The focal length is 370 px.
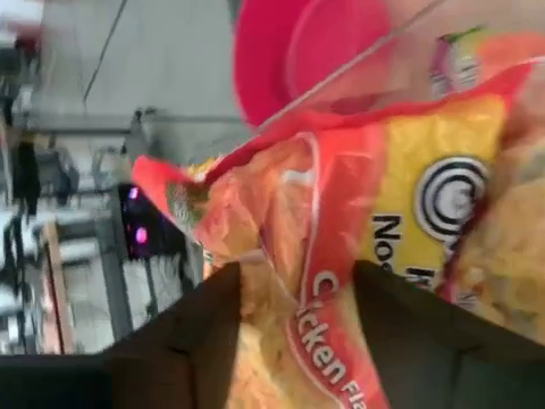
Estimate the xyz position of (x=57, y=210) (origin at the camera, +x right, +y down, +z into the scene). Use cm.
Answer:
(-141.1, 4.1, 235.1)

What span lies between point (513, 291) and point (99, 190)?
98.30 inches

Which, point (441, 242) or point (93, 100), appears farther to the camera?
point (93, 100)

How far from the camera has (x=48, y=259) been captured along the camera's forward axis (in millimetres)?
1961

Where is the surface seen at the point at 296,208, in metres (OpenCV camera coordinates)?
(0.006, 0.001, 0.090)

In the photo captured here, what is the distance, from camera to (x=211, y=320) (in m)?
0.070

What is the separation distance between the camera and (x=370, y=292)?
3.63 inches

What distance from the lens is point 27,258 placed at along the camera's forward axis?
2163mm

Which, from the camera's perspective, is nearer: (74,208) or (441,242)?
(441,242)

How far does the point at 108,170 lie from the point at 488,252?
341.6cm

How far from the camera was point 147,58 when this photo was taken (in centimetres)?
261.1

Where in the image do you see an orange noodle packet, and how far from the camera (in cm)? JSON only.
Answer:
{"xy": [350, 261], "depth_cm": 10.5}

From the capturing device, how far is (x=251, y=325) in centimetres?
10.2

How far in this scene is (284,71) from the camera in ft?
0.928

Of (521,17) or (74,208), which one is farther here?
(74,208)

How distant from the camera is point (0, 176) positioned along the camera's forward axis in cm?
208.8

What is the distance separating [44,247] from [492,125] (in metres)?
2.331

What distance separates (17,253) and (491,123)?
8.596 ft
